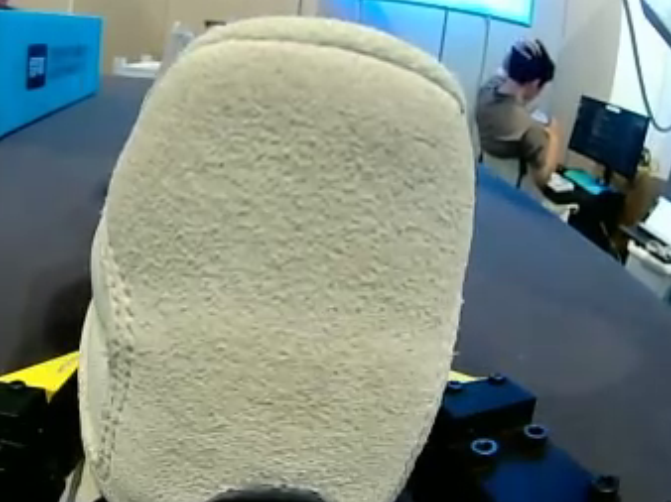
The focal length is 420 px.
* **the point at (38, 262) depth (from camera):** 7 in.
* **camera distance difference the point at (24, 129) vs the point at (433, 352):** 12 in.
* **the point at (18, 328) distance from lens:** 5 in.
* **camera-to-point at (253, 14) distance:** 80 in.
